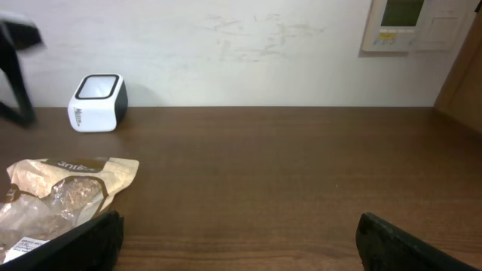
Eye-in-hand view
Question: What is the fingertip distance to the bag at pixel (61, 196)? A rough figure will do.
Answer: about 30 centimetres

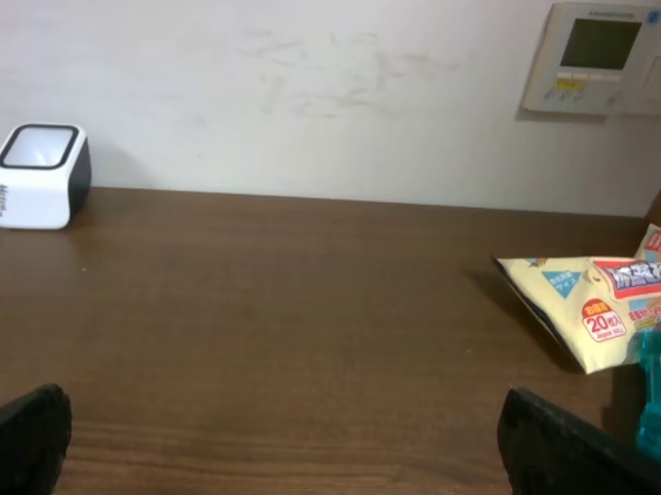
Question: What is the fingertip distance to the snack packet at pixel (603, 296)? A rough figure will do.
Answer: about 41 centimetres

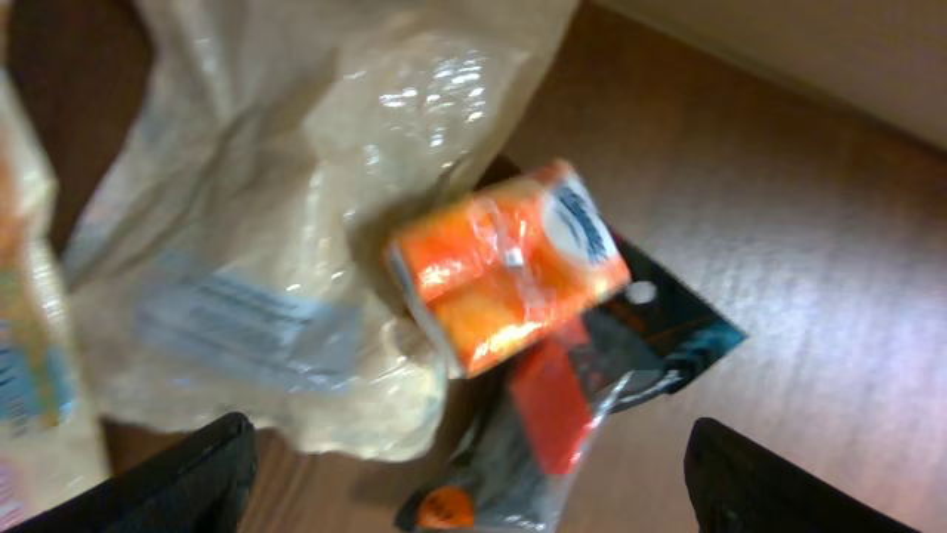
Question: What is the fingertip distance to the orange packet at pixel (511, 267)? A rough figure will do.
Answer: about 7 centimetres

